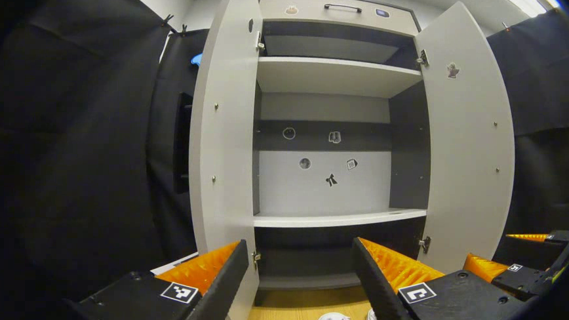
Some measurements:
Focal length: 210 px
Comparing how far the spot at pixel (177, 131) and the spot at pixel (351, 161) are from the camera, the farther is the spot at pixel (351, 161).
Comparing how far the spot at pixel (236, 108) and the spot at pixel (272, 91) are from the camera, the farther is the spot at pixel (272, 91).
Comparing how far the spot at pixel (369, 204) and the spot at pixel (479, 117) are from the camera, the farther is the spot at pixel (369, 204).
